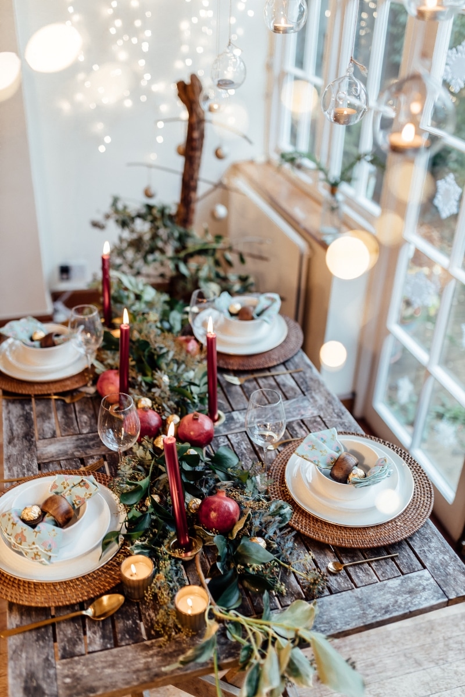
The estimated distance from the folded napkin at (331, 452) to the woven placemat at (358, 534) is 0.19 meters.
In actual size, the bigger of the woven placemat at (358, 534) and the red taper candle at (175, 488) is the woven placemat.
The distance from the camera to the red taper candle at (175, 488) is 1.93 meters.
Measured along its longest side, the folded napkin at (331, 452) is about 0.21 meters.
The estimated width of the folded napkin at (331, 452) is 0.08 meters.
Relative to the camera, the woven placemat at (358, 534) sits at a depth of 2.03 meters.
